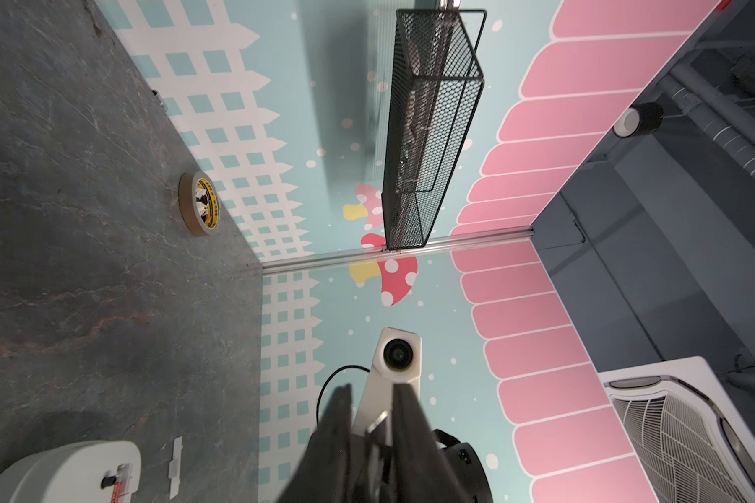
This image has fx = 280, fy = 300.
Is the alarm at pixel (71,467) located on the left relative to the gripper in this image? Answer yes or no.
Yes
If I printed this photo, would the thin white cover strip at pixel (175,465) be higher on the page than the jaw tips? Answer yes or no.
No.
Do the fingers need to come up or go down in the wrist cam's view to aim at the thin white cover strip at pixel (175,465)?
Go down.
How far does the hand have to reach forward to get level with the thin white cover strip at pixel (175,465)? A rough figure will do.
The thin white cover strip at pixel (175,465): 127 mm.
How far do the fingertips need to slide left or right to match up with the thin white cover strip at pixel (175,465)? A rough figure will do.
For the thin white cover strip at pixel (175,465): 231 mm to the left.
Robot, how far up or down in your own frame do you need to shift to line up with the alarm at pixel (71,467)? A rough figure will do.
That's 119 mm down, gripper frame.
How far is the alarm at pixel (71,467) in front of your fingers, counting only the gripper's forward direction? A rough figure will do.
41 mm forward.
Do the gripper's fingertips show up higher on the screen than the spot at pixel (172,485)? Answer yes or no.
Yes.
